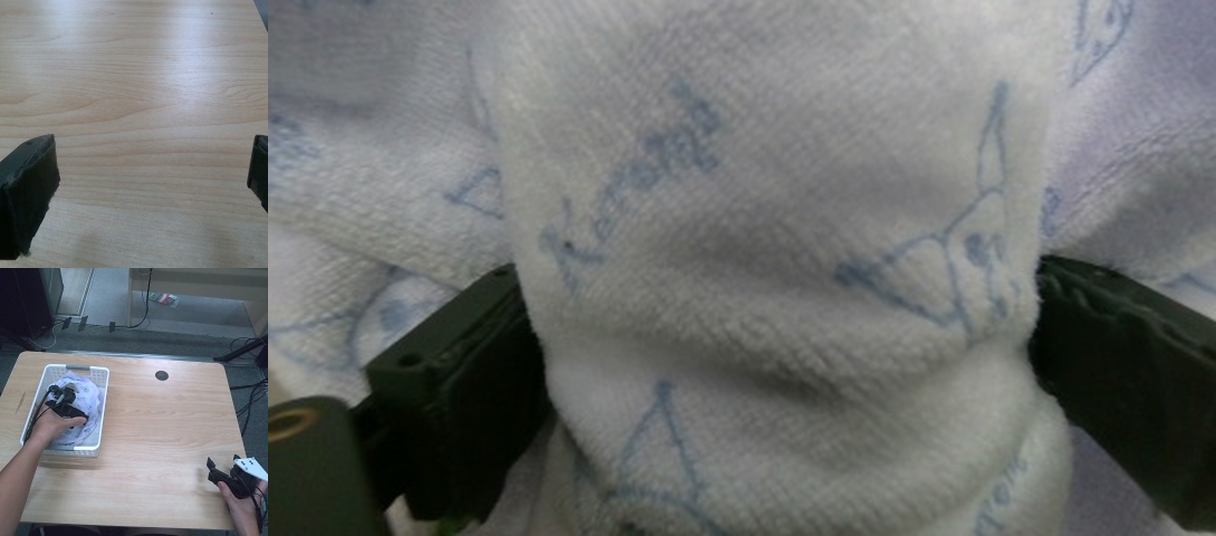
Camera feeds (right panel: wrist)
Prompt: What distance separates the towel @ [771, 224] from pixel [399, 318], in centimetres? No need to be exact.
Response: 7 cm

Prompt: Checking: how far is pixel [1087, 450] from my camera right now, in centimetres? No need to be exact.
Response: 9 cm

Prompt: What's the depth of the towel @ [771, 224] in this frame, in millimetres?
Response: 59 mm

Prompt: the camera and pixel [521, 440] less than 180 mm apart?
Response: yep

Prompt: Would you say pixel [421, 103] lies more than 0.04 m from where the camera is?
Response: yep

